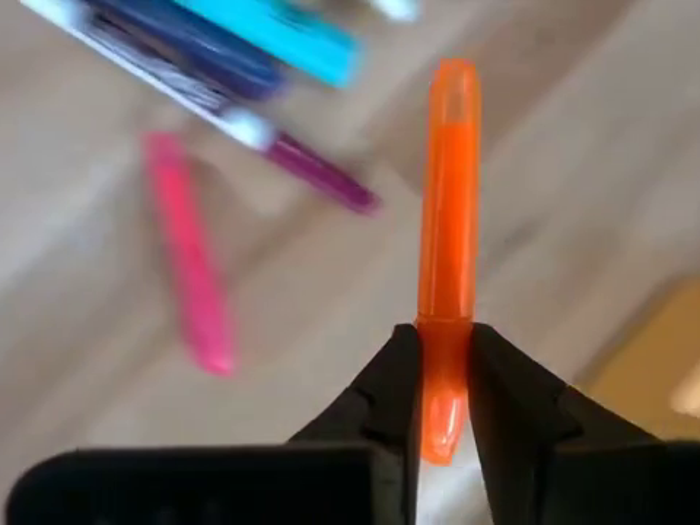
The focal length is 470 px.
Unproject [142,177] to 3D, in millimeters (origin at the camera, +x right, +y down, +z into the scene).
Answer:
(-71, -29, 171)

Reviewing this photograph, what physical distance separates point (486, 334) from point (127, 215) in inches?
5.24

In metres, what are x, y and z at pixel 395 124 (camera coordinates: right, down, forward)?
(0.018, -0.054, 0.186)

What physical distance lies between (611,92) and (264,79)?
0.505 feet

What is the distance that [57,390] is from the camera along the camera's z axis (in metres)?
0.180

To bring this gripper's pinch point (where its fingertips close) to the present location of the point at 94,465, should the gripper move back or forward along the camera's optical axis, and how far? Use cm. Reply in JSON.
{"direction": "back", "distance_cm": 6.9}

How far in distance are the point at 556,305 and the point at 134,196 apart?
18.7 cm

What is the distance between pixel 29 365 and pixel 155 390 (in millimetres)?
41

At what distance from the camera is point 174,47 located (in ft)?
0.521

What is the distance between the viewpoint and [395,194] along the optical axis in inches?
7.57

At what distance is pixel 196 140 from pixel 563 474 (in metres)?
0.158

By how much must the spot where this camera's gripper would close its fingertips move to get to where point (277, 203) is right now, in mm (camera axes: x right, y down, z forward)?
(-49, -41, 76)

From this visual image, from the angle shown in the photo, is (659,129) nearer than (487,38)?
No

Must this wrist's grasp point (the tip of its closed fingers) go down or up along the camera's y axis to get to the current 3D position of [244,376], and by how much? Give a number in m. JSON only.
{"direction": "down", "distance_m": 0.027}

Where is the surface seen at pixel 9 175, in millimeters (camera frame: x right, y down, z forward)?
(-108, -28, 163)

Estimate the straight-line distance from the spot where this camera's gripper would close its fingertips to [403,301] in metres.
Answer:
0.096

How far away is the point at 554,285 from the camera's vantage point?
22.0 centimetres

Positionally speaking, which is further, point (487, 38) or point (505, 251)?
point (505, 251)

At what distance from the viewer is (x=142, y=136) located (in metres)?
0.168

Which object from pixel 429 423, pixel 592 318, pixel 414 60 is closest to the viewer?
pixel 429 423

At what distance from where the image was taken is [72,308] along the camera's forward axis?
175 mm

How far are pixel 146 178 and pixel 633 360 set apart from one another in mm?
221

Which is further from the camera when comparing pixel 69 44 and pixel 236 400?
pixel 236 400

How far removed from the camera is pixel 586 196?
0.699 ft

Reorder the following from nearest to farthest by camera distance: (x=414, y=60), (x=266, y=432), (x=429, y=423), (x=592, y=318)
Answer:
(x=429, y=423), (x=414, y=60), (x=266, y=432), (x=592, y=318)

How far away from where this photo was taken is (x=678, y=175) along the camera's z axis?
222 millimetres

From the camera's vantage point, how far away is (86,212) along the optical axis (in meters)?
0.170
